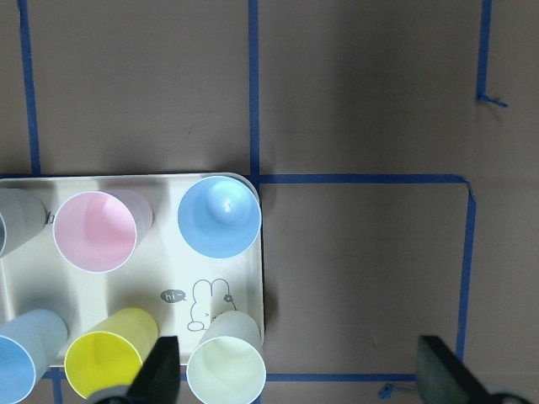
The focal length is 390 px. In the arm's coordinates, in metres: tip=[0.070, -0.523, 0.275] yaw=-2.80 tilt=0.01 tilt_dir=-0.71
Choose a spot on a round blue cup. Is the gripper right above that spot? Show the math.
Round blue cup: at (220, 215)
Where the gripper would land: (285, 227)
Error right in the image: about -0.072 m
Error up in the image: about 0.016 m
Image right, in the arm's axes = (cos(yaw), sin(yaw)) = (cos(-2.80), sin(-2.80)) = (-0.942, -0.335)
Image up, in the arm's axes = (-sin(yaw), cos(yaw)) = (0.335, -0.942)
Move = error right * image right + error up * image up = -0.072 * (-0.942, -0.335) + 0.016 * (0.335, -0.942) = (0.073, 0.009) m
Target = tip + move = (0.070, -0.523) + (0.073, 0.009) = (0.143, -0.514) m
Distance to move = sqrt(0.073^2 + 0.009^2) = 0.074 m
Lined up (within 0.02 m)? 0.074 >= 0.02, so no
